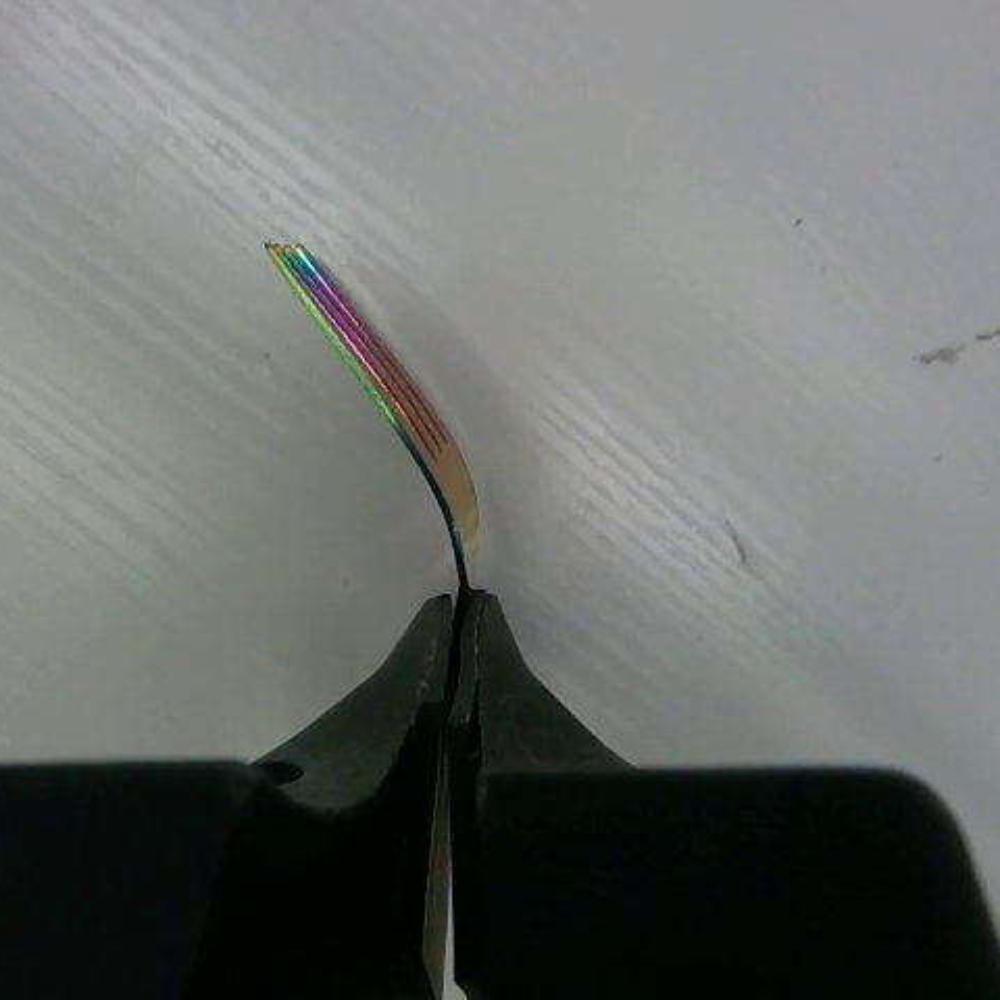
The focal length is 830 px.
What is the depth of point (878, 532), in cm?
15.5
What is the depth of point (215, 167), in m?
0.14
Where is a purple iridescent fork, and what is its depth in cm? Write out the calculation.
Position in the image: (369, 359)
Opposite edges: (307, 251), (475, 549)
Apparent size = √((475 − 307)² + (549 − 251)²) = 342 px
Real size ≈ 5.9 cm
Depth = focal length × real size ÷ apparent size = 830 × 5.9 ÷ 342 = 14.3 cm
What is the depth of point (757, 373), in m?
0.15
